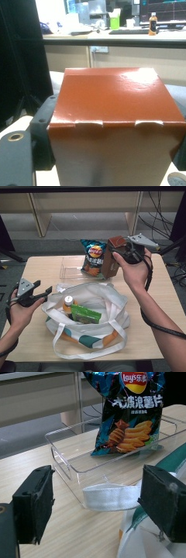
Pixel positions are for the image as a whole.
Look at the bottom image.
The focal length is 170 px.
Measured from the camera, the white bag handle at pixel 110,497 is 17 centimeters away.
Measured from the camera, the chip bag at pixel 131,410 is 31 centimeters away.
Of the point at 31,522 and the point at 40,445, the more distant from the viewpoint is the point at 40,445.
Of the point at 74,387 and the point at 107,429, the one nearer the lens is the point at 107,429.
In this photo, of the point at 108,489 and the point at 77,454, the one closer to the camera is the point at 108,489.
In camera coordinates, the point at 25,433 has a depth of 201 centimeters.
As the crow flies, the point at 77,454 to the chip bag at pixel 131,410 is 16 centimeters.
